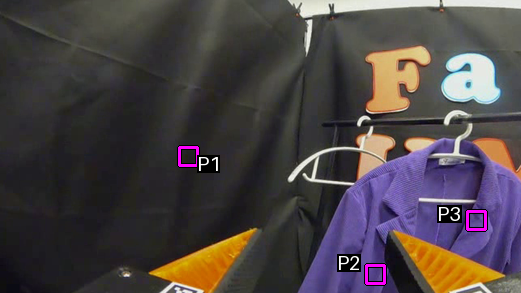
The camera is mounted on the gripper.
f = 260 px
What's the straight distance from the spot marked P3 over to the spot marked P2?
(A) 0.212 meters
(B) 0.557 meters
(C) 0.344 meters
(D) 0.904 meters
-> (A) 0.212 meters
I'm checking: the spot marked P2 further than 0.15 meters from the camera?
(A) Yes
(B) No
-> (A) Yes
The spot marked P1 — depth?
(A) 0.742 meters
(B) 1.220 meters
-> (A) 0.742 meters
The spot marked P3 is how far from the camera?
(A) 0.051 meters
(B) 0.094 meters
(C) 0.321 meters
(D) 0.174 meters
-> (C) 0.321 meters
